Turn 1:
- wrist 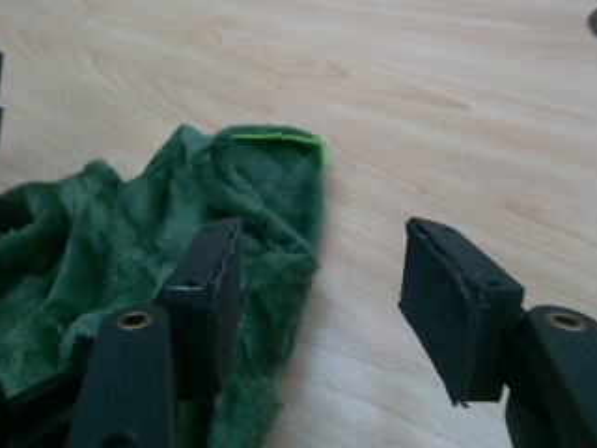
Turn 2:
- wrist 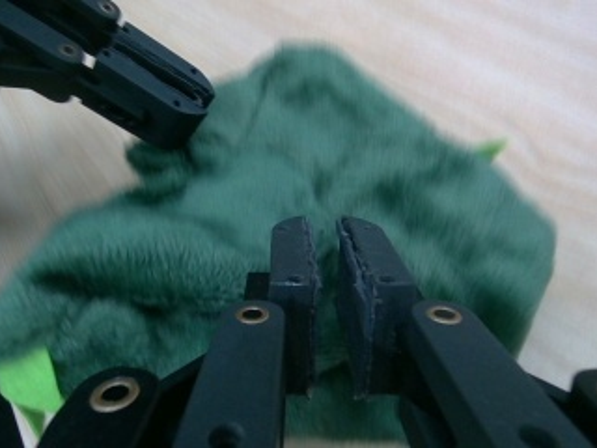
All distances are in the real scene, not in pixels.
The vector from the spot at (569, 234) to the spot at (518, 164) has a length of 1.6 inches.
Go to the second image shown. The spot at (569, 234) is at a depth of 6.6 inches.
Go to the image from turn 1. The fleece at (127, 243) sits 6.8 inches from the camera.
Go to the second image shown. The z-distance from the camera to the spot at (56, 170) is 9.7 inches.
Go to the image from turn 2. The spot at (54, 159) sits 10.0 inches from the camera.
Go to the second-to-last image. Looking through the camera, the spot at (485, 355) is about 2.9 inches away.
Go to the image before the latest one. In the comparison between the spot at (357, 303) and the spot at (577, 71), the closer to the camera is the spot at (357, 303).
